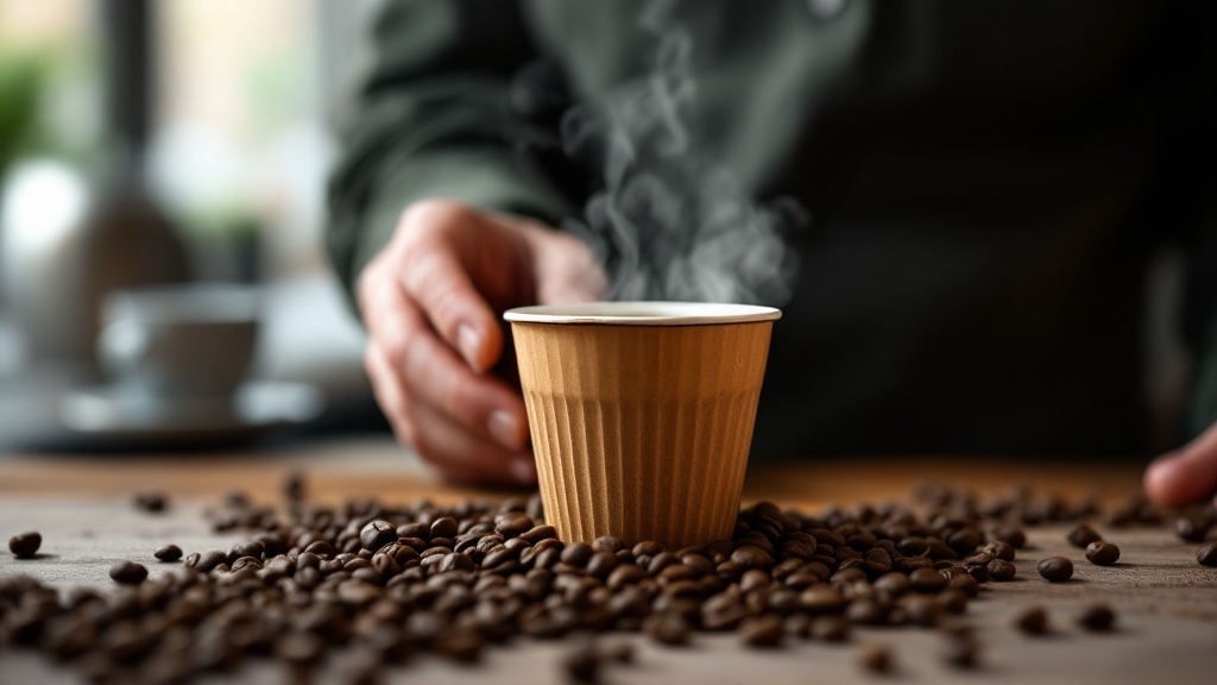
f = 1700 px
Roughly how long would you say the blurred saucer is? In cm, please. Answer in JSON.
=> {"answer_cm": 14.6}
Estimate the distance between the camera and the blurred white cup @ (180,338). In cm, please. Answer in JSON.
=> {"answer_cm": 96.3}
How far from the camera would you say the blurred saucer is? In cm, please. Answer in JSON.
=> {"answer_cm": 94.4}
